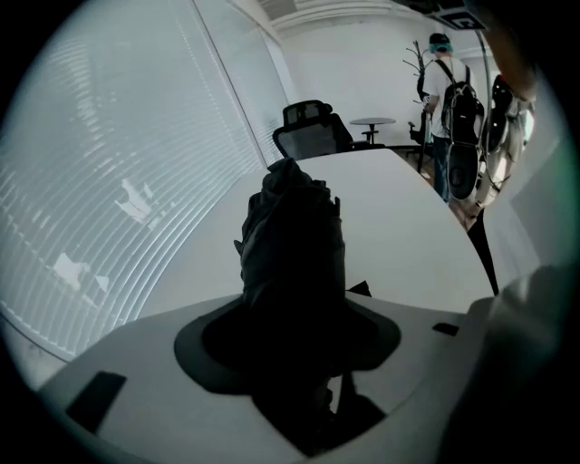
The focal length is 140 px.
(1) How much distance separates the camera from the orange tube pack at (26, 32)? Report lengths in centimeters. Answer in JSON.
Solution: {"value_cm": null}
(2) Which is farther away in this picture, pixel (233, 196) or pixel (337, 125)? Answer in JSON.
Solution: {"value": "pixel (337, 125)"}
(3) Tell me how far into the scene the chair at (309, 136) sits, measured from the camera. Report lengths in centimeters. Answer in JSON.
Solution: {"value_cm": 98.0}
